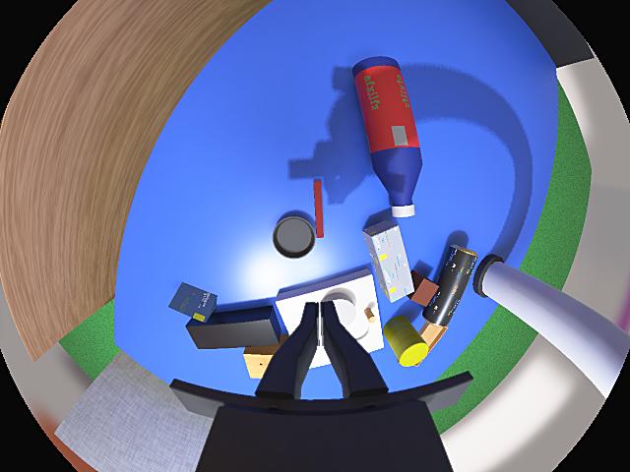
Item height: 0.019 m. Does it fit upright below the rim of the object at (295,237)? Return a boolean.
False
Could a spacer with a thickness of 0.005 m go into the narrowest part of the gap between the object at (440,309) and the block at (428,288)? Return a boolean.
True
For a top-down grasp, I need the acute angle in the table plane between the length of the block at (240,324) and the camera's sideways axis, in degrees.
11
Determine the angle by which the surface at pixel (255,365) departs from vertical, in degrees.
90
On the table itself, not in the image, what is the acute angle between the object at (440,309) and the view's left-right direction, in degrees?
75
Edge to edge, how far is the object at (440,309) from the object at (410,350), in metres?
0.023
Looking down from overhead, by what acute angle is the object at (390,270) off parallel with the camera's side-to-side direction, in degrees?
68
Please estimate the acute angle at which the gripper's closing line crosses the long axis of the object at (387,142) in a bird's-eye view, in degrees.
82
